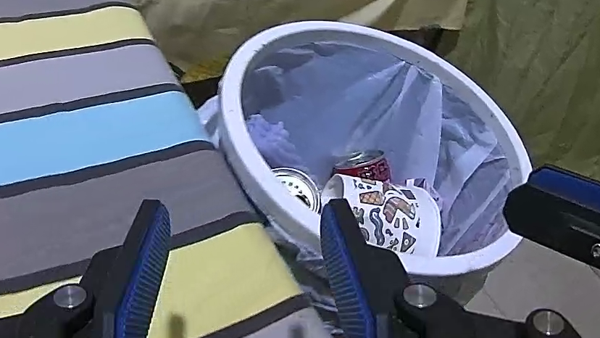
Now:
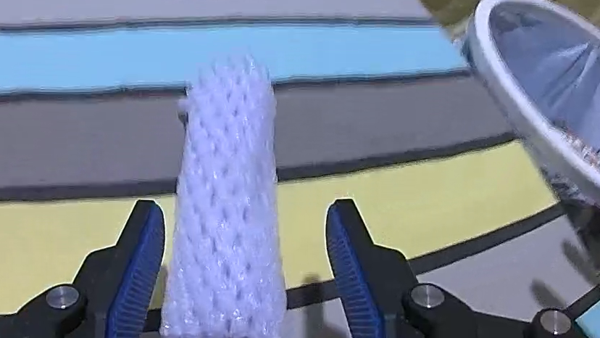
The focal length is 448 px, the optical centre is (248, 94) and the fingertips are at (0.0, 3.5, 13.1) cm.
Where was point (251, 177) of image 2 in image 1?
out of view
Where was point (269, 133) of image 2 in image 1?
out of view
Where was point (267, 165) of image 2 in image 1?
out of view
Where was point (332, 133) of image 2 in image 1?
[12, 243]
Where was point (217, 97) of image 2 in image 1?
out of view
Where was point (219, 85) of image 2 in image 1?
out of view
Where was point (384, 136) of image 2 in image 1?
[71, 241]
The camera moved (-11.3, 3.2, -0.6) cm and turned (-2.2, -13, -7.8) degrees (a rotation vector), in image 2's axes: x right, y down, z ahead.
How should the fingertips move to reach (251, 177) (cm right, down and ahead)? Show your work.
In image 1: out of view, so can't triangulate
Depth ≈ 14.3 cm
Right of the camera = (x - centre x) * depth / focal length = (251 - 248) * 14.3 / 448 = 0.1 cm
Down from the camera = (y - centre y) * depth / focal length = (177 - 94) * 14.3 / 448 = 2.6 cm
From the fingertips = (right, down, depth) - fingertips = (0.1, 2.6, 14.3) - (0.0, 3.5, 13.1) = (0.1, -0.9, 1.2) cm
Between the fingers? maybe
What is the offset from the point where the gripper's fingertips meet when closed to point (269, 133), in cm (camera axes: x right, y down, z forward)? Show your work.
In image 1: out of view, so can't triangulate
Depth ≈ 16.3 cm
Right of the camera = (x - centre x) * depth / focal length = (269 - 248) * 16.3 / 448 = 0.8 cm
Down from the camera = (y - centre y) * depth / focal length = (133 - 94) * 16.3 / 448 = 1.4 cm
From the fingertips = (right, down, depth) - fingertips = (0.8, 1.4, 16.3) - (0.0, 3.5, 13.1) = (0.8, -2.1, 3.2) cm
Between the fingers? no
